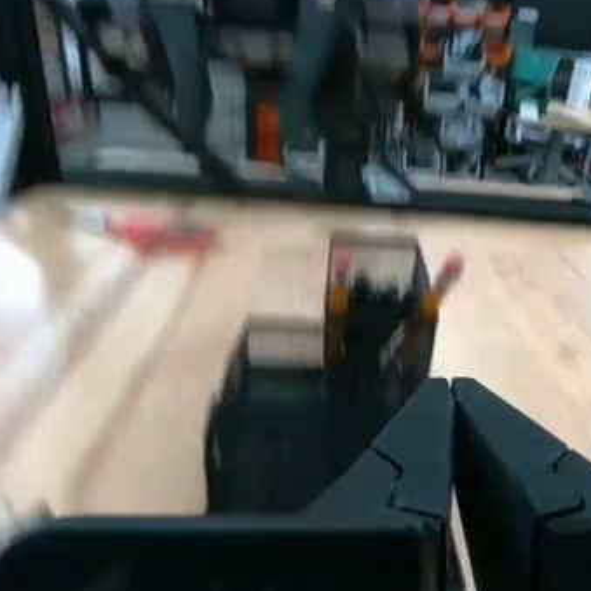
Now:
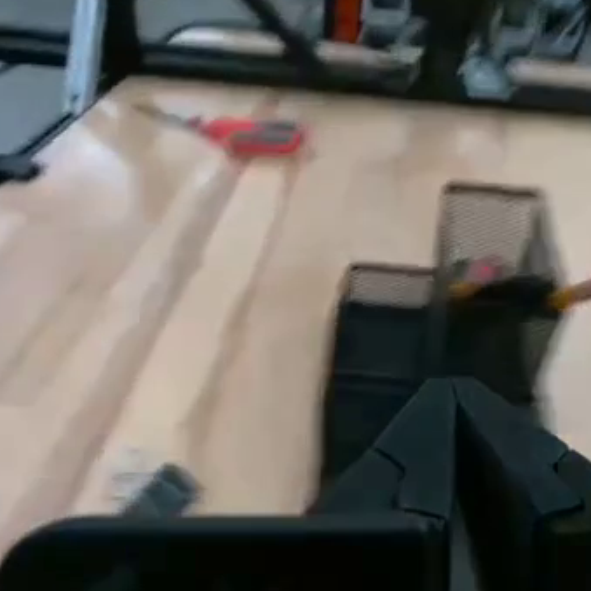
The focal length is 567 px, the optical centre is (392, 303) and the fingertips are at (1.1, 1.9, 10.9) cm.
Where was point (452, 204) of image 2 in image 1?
[346, 255]
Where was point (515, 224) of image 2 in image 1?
[399, 269]
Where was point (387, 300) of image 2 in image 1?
[284, 358]
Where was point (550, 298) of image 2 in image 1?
[423, 302]
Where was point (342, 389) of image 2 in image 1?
[233, 431]
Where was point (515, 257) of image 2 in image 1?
[400, 286]
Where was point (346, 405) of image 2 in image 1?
[232, 443]
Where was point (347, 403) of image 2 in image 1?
[234, 441]
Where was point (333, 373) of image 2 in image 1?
[224, 421]
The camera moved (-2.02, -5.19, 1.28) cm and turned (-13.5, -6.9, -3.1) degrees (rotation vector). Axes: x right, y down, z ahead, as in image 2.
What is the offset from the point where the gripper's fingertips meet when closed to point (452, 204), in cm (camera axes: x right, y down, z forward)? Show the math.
In image 1: (346, 255)
Lens distortion: small
With the camera's turn undone = (346, 255) rotated by (13.5, 6.9, 3.1) degrees = (421, 115)
Parallax in y = 115 - 204 = -89 px
Pixels from centre = 115 - 303 = -188 px
Depth = (focal length * move down - pixels from centre * move ahead) / parallax = (567 * (-5.19) - (-188) * 1.28) / (-89) = (-2942.73 - (-240.64)) / (-89) = -2702.09 / (-89) = 30.4 cm
Right of the camera = (x - centre x) * depth / focal length = (452 - 392) * 30.4 / 567 = 3.2 cm
Down from the camera = (y - centre y) * depth / focal length = (204 - 303) * 30.4 / 567 = -5.3 cm
From the fingertips = (right, down, depth) - fingertips = (3.2, -5.3, 30.4) - (1.1, 1.9, 10.9) = (2.1, -7.2, 19.5) cm
If I closed now, would that point be between the fingertips? no
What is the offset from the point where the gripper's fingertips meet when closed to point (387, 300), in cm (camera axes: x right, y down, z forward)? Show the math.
In image 1: (284, 358)
Lens distortion: small
With the camera's turn undone = (284, 358) rotated by (13.5, 6.9, 3.1) degrees = (354, 220)
Parallax in y = 220 - 300 = -80 px
Pixels from centre = 220 - 303 = -83 px
Depth = (focal length * move down - pixels from centre * move ahead) / parallax = (567 * (-5.19) - (-83) * 1.28) / (-80) = (-2942.73 - (-106.24)) / (-80) = -2836.49 / (-80) = 35.5 cm
Right of the camera = (x - centre x) * depth / focal length = (387 - 392) * 35.5 / 567 = -0.3 cm
Down from the camera = (y - centre y) * depth / focal length = (300 - 303) * 35.5 / 567 = -0.2 cm
From the fingertips = (right, down, depth) - fingertips = (-0.3, -0.2, 35.5) - (1.1, 1.9, 10.9) = (-1.4, -2.1, 24.6) cm
If I closed now, would that point be between the fingertips? no
